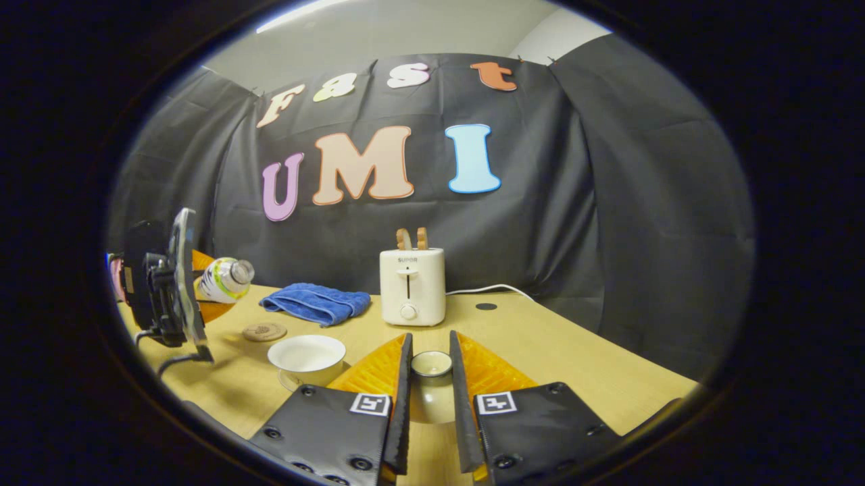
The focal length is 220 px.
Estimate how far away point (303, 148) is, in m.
0.740
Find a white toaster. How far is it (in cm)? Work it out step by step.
Location: (409, 267)
Endpoints: (380, 287), (445, 287)
Size in the image = 445 - 380 = 65 px
Real size ≈ 13.5 cm
Distance = focal length × real size / size in the image = 220 × 13.5 / 65 = 45.7 cm
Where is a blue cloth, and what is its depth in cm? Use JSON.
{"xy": [313, 302], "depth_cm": 45.4}
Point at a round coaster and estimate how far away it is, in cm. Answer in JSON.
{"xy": [265, 331], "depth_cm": 31.0}
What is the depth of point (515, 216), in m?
0.688
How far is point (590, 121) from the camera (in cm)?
53.6
